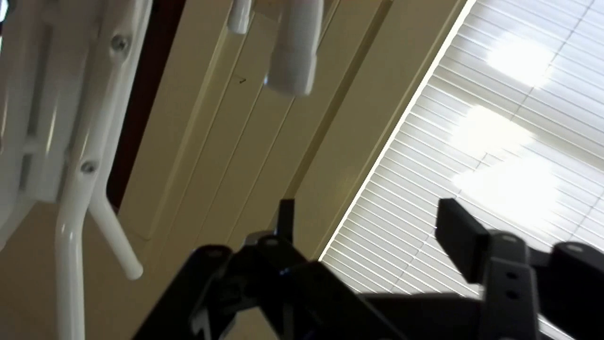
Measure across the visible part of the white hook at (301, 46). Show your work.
Real span ≈ 1.6 cm
Opposite edges: (276, 40), (317, 50)
Span in the image = √((317 - 276)² + (50 - 40)²) = 42 px
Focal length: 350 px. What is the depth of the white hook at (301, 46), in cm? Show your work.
Depth = focal length · real span / span in the image = 350 · 1.6 / 42 = 13.3 cm
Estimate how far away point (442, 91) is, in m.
0.710
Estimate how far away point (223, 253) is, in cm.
11.1
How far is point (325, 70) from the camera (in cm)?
77.1
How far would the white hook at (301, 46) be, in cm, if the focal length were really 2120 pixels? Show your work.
Depth = focal length · real span / span in the image = 2120 · 1.6 / 42 = 80.8 cm
